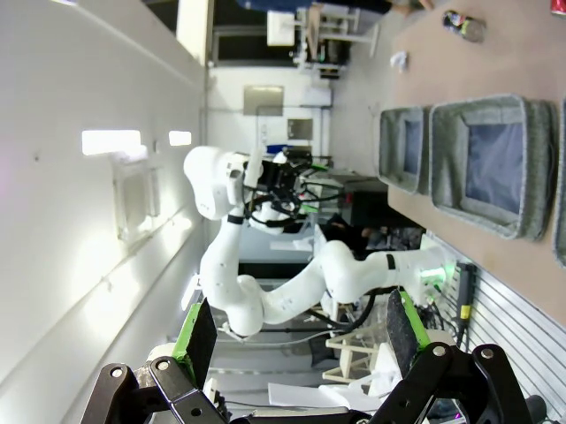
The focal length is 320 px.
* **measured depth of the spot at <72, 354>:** 6.0 ft
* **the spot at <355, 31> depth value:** 14.1 ft
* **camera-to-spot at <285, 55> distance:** 20.2 ft
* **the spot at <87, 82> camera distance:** 6.9 ft
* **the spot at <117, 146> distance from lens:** 8.9 ft
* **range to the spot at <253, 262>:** 18.4 ft
